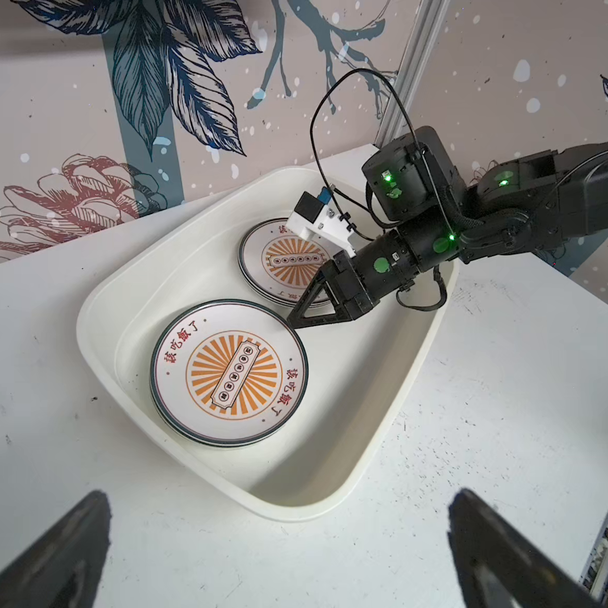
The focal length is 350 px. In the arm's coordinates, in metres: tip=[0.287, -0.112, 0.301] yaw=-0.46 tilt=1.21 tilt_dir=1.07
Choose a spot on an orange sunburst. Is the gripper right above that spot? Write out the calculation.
Orange sunburst: pixel (213, 354)
Going straight down, the gripper lands at: (236, 606)
Error right in the picture ≈ -0.045 m
Error up in the picture ≈ 0.224 m
Picture right, in the arm's axes = (cos(yaw), sin(yaw)) = (cos(-0.46), sin(-0.46)) = (0.896, -0.444)
Picture up, in the arm's axes = (-sin(yaw), cos(yaw)) = (0.444, 0.896)
Move = error right × picture right + error up × picture up = -0.045 × (0.896, -0.444) + 0.224 × (0.444, 0.896) = (0.059, 0.221) m
Target = tip + move = (0.287, -0.112) + (0.059, 0.221) = (0.346, 0.109) m
Length of the move = √(0.059² + 0.221²) = 0.229 m
Lined up (within 0.02 m)? 0.229 ≥ 0.02, so no
